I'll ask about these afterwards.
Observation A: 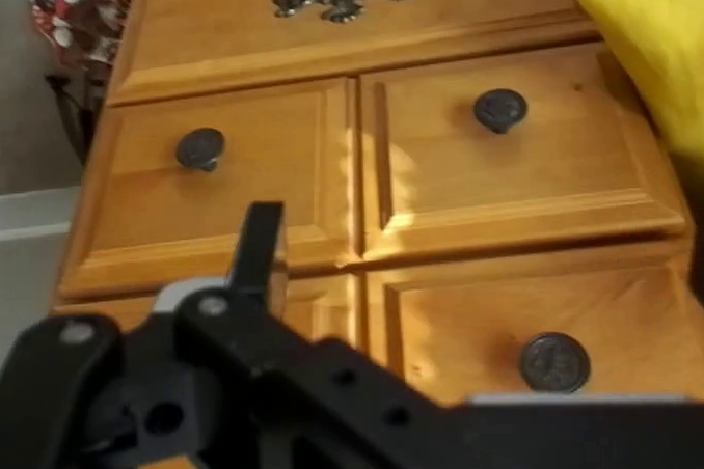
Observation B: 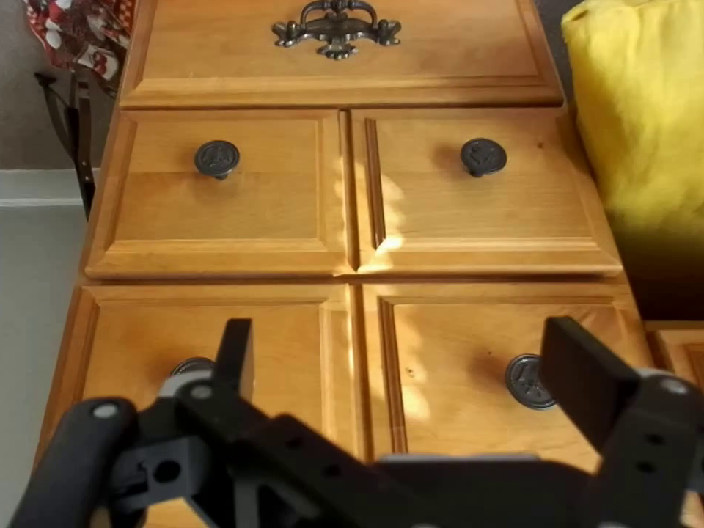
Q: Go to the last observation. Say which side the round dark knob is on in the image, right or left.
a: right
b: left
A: b
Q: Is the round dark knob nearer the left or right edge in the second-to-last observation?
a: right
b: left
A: a
